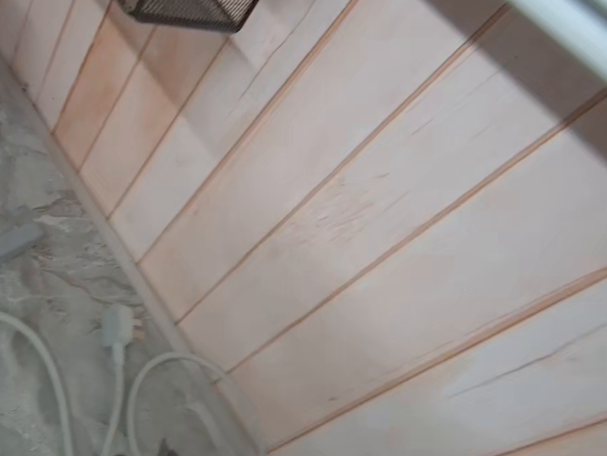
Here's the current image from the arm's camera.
Between pixel (509, 154) and pixel (199, 150), the nearer to the camera turns out to be pixel (509, 154).
Pixel (458, 383) appears at a camera distance of 38.2 cm.
The photo places pixel (606, 208) at a depth of 32.9 cm.
